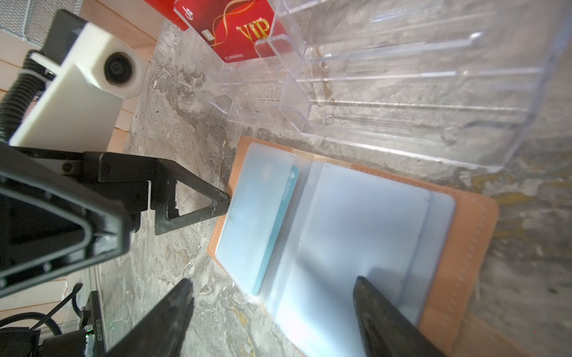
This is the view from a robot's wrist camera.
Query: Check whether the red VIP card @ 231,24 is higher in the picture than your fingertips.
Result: Yes.
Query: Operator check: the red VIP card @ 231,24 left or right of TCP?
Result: Left, I think.
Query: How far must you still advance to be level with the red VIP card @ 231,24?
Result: 105 mm along the approach axis.
